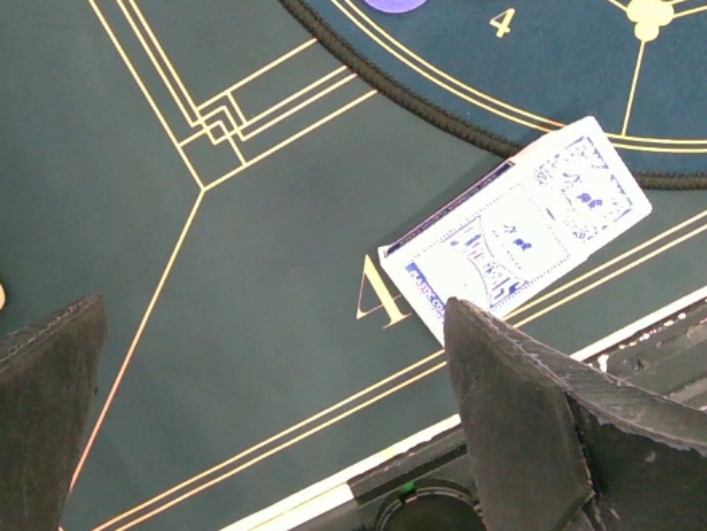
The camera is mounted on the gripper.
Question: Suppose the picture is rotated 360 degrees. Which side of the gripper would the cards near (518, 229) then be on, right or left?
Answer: right

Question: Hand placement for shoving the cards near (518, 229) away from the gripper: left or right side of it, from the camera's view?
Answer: left

